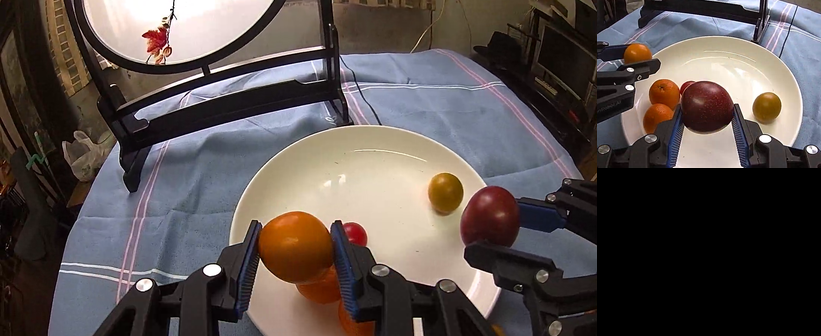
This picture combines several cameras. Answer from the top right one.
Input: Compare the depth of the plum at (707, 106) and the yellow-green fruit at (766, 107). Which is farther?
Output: the yellow-green fruit
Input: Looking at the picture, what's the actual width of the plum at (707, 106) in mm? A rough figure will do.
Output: approx. 36 millimetres
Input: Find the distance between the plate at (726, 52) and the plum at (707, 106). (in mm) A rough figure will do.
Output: approx. 204 millimetres
